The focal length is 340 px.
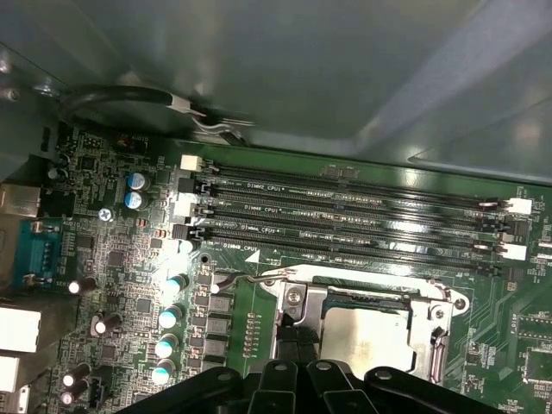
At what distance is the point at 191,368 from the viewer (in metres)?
0.167

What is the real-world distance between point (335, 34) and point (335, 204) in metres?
0.104

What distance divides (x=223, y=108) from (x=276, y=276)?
0.082 m

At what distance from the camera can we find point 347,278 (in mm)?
166

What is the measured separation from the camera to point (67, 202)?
164mm

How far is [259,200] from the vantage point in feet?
0.546

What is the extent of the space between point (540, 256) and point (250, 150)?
0.155 meters

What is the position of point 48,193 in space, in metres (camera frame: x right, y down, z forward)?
(-0.099, -0.008, 0.149)

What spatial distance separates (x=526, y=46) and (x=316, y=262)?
12.3cm

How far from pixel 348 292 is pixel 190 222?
81 millimetres

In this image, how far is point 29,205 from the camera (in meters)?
0.141

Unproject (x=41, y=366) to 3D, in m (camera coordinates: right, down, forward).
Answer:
(-0.106, 0.071, 0.154)

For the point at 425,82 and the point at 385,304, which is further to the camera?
the point at 385,304

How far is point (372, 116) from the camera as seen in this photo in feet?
0.376

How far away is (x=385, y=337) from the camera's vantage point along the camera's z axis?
0.160 meters

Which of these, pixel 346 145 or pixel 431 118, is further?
pixel 346 145

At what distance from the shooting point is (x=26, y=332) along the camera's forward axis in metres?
0.137

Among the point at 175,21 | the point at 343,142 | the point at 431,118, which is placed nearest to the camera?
the point at 175,21

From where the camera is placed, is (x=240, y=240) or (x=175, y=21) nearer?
(x=175, y=21)

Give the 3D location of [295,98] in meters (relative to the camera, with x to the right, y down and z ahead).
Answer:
(0.007, -0.036, 0.110)

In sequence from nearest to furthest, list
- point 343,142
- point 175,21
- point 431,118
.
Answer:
point 175,21
point 431,118
point 343,142

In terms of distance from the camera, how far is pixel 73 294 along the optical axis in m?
0.164
